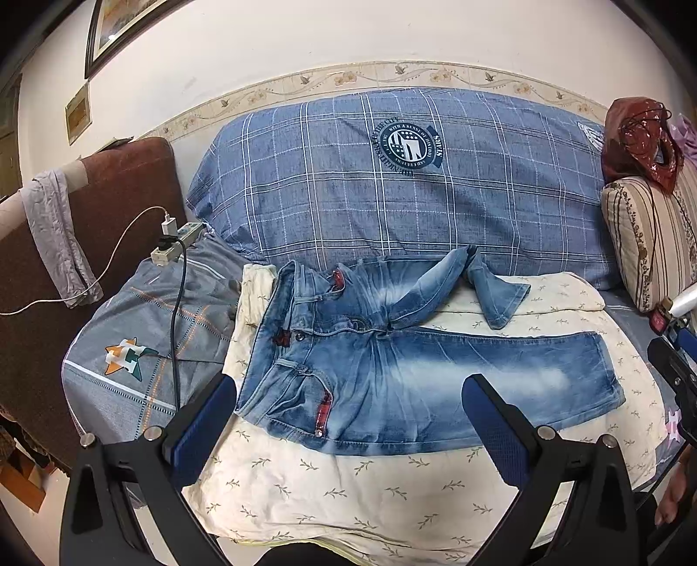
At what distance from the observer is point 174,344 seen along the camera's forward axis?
1.235 ft

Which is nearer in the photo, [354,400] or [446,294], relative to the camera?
[354,400]

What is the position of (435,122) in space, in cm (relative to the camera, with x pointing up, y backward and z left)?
(40.0, -48.4, -20.0)

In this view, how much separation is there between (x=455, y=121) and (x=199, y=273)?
0.670 metres

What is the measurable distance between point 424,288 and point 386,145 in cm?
32.1

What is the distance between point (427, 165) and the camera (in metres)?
0.508

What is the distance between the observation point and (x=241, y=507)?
0.235 meters

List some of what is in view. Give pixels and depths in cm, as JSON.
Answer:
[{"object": "cream cloth", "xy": [348, 492], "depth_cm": 25.2}, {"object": "jeans", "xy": [392, 348], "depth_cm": 42.1}]

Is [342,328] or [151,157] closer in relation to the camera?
[342,328]

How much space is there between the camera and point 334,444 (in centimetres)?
29.6

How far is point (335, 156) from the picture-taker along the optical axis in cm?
53.8

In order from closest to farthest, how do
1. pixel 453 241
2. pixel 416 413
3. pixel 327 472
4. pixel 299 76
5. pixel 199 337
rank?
pixel 327 472 → pixel 416 413 → pixel 199 337 → pixel 453 241 → pixel 299 76

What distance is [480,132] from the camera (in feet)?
1.545

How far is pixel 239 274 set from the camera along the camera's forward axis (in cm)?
56.3

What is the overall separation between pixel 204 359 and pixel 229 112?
0.838m

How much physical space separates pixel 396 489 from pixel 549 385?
268 mm

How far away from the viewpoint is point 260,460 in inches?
11.53

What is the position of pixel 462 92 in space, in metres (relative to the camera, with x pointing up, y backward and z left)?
(0.533, -0.489, -0.298)
